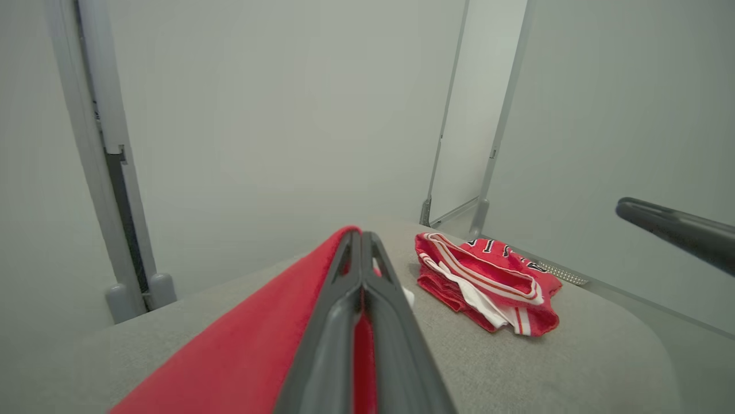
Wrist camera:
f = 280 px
What's the camera depth reading for point <670, 149>? Answer: It's roughly 74.2 centimetres from the lens.
Which one is closer to the lens, point <291, 167> or point <289, 45>, in this image? Answer: Closer: point <289, 45>
How far does the camera sit from point <207, 22>? Answer: 48.4 centimetres from the camera.
What's the camera's distance to point <216, 213>? Answer: It's 61.8 centimetres away.
